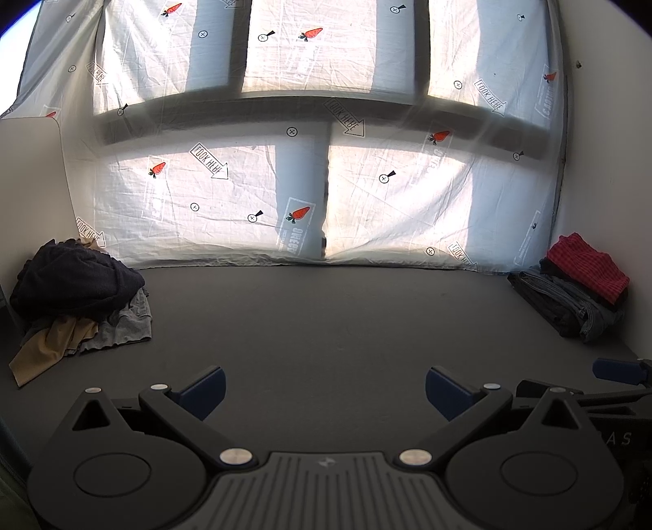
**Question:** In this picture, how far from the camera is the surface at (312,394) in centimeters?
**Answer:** 46.5

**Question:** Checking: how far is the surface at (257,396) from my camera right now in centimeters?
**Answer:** 45.2

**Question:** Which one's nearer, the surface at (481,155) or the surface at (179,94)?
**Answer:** surface at (179,94)

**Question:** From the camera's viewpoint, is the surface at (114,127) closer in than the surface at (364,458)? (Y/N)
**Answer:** N

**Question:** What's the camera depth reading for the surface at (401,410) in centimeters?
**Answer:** 43.7

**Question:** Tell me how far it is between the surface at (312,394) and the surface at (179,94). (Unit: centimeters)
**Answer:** 87.2

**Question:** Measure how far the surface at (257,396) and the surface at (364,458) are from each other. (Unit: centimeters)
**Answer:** 42.4

